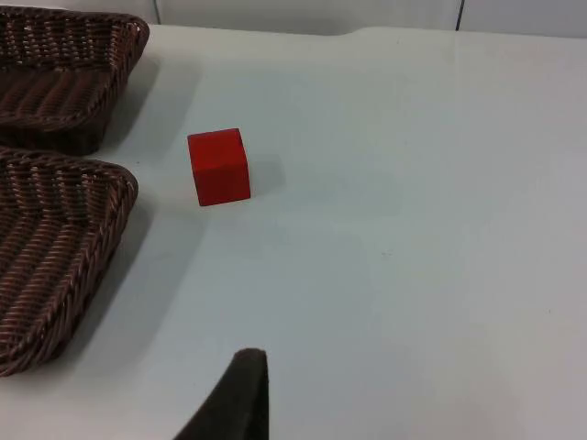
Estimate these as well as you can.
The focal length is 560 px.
(1) What's the camera depth reading for the red cube at (220, 166) (mm)?
Solution: 495
(2) What's the camera depth reading for the surface at (302, 95) (mm)?
Solution: 635
(3) What's the camera depth reading for the surface at (495, 149) (mm)?
Solution: 569
(4) What's the camera depth reading for the surface at (91, 306) (mm)?
Solution: 456
(5) What's the camera depth reading for the surface at (391, 414) (mm)?
Solution: 392
(6) What's the camera depth reading for the surface at (389, 371) (mm)?
Solution: 413
(7) How far would I have to move to get from the surface at (495, 149) to the red cube at (220, 166) in a straight line (mm)?
Solution: 280
